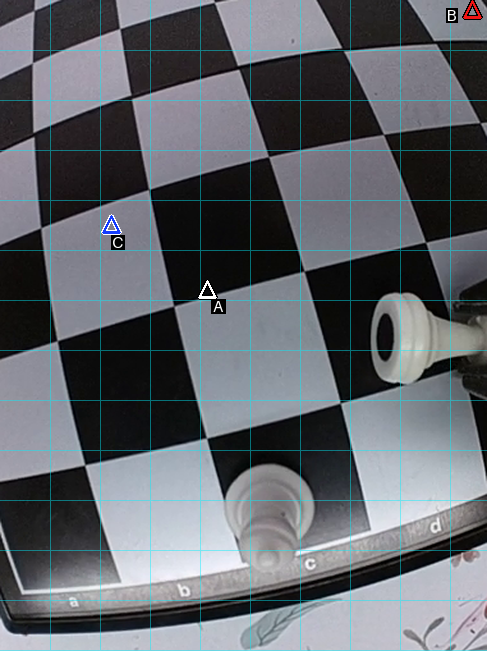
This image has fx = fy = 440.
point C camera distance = 4.2 inches.
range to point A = 4.0 inches.
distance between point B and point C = 5.6 inches.
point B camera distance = 4.3 inches.
